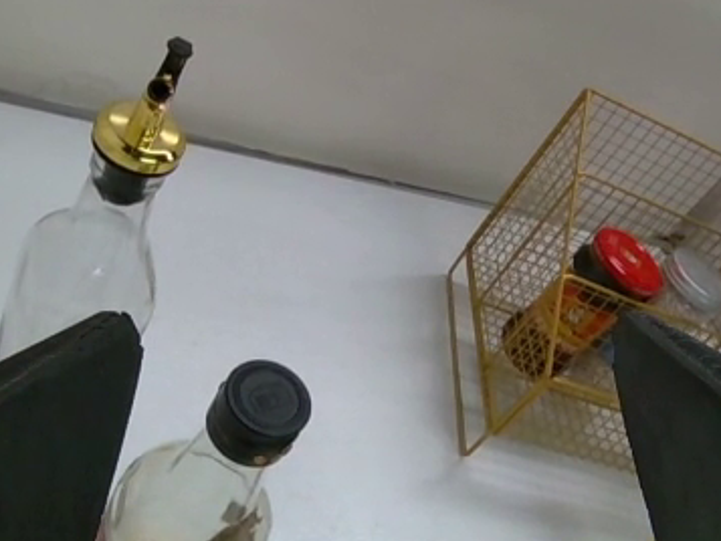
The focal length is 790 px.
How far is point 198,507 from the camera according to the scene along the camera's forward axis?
0.987ft

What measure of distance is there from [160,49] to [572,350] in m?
0.44

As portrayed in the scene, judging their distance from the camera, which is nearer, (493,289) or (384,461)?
(384,461)

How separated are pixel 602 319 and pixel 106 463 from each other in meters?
0.54

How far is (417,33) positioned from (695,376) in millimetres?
673

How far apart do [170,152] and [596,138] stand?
0.69 meters

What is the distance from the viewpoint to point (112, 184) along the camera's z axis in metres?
0.31

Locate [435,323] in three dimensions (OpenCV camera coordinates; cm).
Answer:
(6.9, 4.9, 72.5)

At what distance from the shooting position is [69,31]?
66.2 cm

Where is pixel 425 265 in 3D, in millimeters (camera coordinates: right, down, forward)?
(64, -5, 777)

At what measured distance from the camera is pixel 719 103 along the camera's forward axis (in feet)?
2.97

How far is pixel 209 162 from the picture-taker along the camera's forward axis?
2.419 ft

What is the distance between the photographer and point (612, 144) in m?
0.92

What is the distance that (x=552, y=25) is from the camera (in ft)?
2.51

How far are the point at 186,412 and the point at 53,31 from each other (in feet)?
1.12

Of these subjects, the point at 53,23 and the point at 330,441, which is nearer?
the point at 330,441

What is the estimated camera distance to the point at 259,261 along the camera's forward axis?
0.68 metres

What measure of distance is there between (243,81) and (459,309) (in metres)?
0.29

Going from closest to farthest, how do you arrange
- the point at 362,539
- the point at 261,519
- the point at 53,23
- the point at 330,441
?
the point at 261,519
the point at 362,539
the point at 330,441
the point at 53,23

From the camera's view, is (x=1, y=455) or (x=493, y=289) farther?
(x=493, y=289)

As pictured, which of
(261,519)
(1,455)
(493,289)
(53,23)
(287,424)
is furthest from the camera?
(493,289)

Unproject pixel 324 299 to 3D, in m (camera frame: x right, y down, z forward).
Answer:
(-0.030, 0.025, 0.682)

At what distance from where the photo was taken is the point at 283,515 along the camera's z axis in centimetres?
52.9
